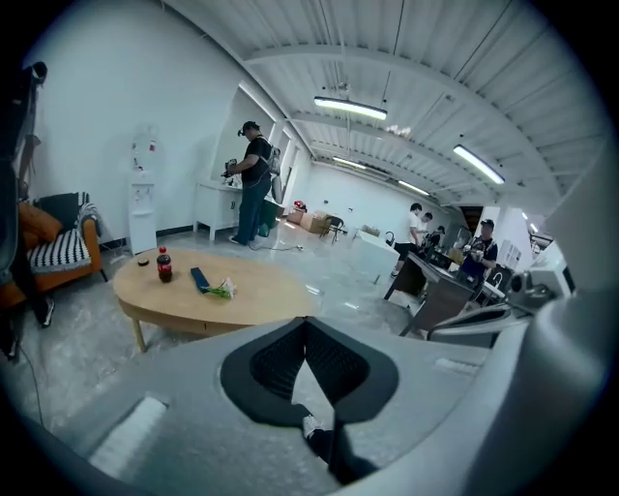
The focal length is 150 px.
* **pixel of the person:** (254, 184)
